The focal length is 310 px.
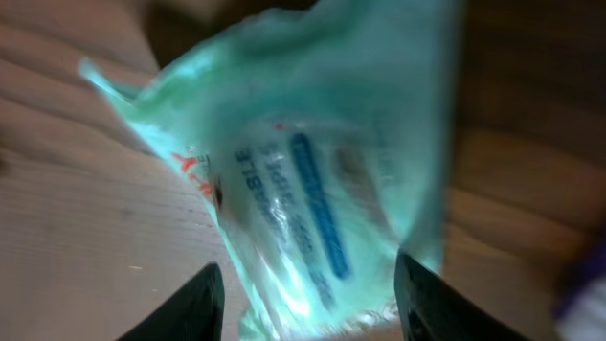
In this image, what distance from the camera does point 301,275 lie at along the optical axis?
0.340ft

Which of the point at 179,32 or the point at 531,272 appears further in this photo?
the point at 531,272

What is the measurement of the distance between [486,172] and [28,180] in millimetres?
164

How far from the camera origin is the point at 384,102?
3.53 inches

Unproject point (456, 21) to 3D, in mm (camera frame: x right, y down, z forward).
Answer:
(39, -38, 79)

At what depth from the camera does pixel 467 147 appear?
0.324 ft

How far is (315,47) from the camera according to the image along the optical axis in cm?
8.1

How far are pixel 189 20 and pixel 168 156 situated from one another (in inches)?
1.75

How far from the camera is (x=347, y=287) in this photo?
107 mm

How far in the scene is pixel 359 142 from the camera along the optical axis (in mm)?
94

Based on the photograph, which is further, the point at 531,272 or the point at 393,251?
the point at 531,272

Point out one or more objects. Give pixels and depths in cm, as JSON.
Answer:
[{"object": "packet", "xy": [312, 162], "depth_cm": 9.1}]

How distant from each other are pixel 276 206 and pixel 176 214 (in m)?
0.05

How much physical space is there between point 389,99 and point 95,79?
3.39 inches

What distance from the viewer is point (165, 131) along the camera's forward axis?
0.10 meters

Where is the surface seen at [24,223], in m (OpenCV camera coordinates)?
(-0.116, 0.022, 0.127)

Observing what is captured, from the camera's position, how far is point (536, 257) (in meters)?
0.13
